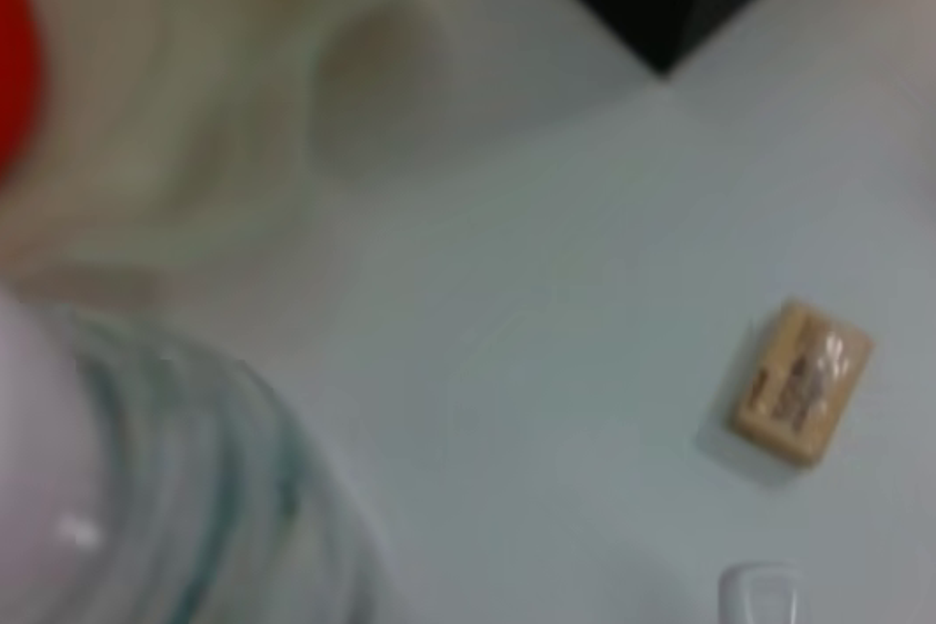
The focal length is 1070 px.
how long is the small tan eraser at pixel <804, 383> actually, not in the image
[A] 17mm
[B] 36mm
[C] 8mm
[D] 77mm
B
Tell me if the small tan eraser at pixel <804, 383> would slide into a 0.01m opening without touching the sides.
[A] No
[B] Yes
A
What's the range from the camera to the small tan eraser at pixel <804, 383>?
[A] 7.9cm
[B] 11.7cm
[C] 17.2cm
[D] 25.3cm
D
